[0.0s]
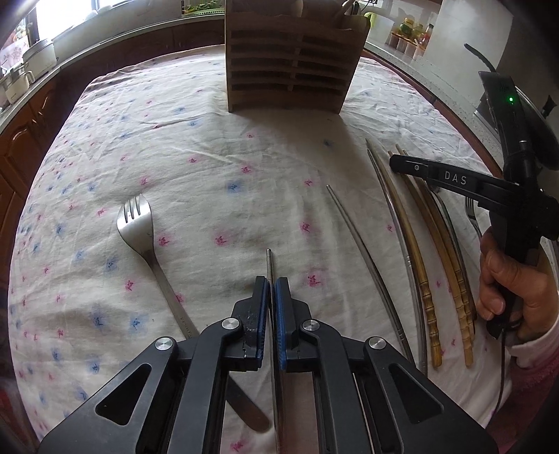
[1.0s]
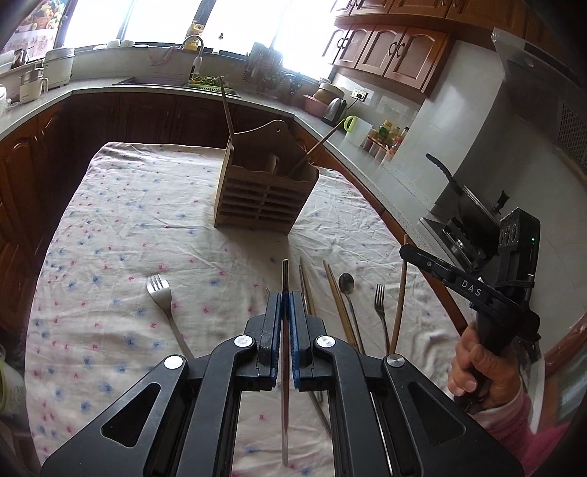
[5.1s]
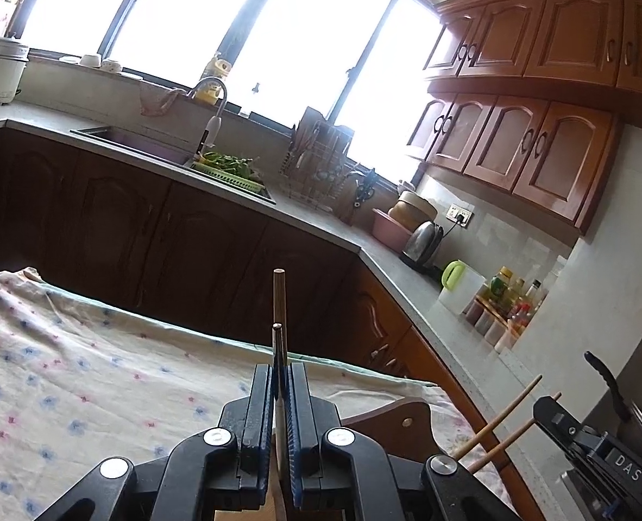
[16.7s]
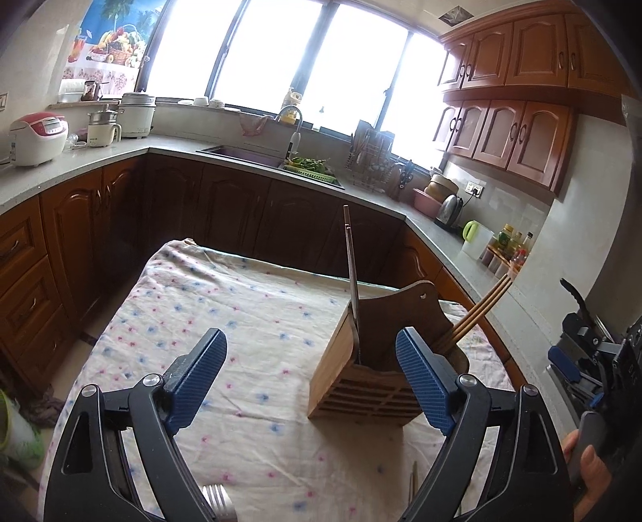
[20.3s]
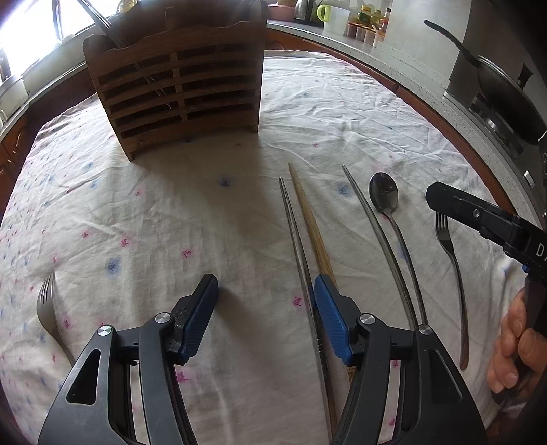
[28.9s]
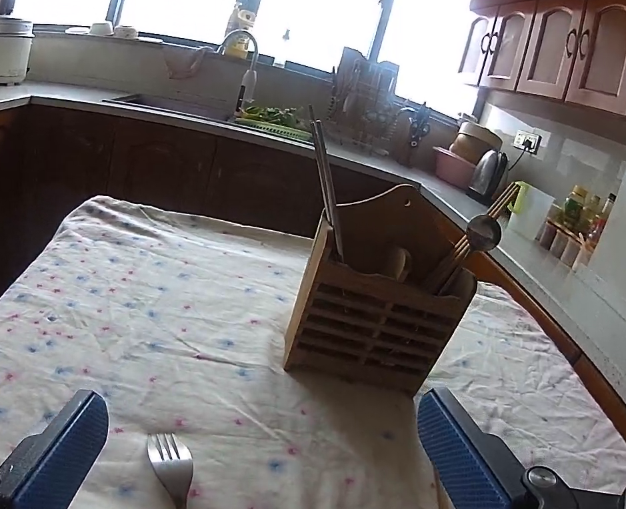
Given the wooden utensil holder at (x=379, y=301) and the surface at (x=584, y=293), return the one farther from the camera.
The surface at (x=584, y=293)
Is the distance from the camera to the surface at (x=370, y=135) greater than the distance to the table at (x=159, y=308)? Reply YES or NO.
YES
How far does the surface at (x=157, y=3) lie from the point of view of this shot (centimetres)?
168.7 cm
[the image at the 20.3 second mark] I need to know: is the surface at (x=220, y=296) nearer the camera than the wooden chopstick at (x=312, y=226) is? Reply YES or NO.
YES
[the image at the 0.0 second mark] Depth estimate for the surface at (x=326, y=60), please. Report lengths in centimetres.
17.2 cm
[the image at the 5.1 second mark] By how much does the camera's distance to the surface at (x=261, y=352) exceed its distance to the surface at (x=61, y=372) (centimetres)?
18.9 cm
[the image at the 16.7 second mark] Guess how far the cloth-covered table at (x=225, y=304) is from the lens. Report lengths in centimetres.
37.6 cm
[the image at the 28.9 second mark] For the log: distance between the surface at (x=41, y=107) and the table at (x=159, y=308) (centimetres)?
121.5 cm
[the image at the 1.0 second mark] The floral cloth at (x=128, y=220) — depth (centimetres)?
30.4 cm
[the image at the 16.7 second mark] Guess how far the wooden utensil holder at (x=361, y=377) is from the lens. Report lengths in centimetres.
20.9 cm
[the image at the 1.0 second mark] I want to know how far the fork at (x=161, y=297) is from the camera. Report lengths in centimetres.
23.5 cm
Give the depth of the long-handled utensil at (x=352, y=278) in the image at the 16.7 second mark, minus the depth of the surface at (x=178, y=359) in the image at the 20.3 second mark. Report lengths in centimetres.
15.8 cm
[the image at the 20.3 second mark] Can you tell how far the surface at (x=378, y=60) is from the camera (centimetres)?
34.8 cm
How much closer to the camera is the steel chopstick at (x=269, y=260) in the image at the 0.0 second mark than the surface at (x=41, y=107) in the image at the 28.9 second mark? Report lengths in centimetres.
99.9 cm
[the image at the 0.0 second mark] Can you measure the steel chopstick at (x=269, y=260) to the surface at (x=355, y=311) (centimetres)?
6.6 cm
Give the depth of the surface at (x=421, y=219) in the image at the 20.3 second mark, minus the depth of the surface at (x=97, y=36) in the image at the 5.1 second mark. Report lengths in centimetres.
-105.2 cm
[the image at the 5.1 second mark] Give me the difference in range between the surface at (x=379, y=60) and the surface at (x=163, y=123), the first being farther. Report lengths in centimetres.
35.0 cm
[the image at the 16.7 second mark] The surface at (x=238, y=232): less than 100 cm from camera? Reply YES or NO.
NO
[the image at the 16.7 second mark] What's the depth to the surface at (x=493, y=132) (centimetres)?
90.2 cm
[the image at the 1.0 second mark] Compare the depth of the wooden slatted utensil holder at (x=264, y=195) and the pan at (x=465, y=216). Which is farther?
The pan
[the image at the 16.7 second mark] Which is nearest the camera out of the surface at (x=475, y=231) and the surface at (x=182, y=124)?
The surface at (x=475, y=231)
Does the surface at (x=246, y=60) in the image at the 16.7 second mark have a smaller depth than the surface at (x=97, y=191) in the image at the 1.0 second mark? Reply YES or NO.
NO
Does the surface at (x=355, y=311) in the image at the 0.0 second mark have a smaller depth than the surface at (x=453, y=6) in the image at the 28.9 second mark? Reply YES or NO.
YES
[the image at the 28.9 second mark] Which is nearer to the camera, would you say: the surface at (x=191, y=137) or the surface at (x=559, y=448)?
The surface at (x=559, y=448)
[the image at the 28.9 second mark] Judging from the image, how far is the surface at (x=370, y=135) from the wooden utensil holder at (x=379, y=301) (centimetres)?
149.0 cm
